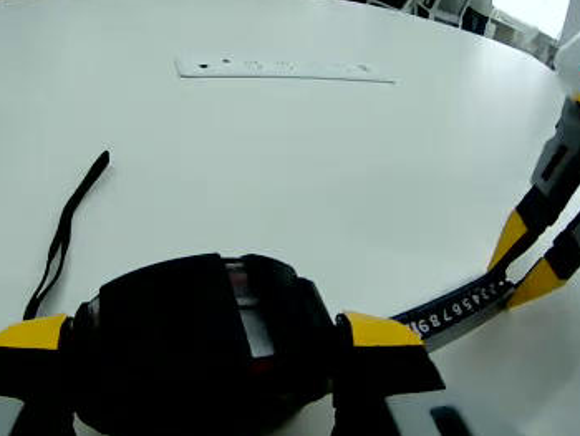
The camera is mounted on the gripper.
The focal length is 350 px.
Any idea how far the spot at pixel (x=322, y=214) is from the spot at pixel (x=29, y=201), in cm? Digits only. -> 19.9
Which of the spot at pixel (x=2, y=282) and the spot at pixel (x=322, y=214) is at the front, depth-wise? -> spot at pixel (x=2, y=282)
Hey, which is nearer the camera, the spot at pixel (x=315, y=247) or the spot at pixel (x=234, y=279)? -> spot at pixel (x=234, y=279)
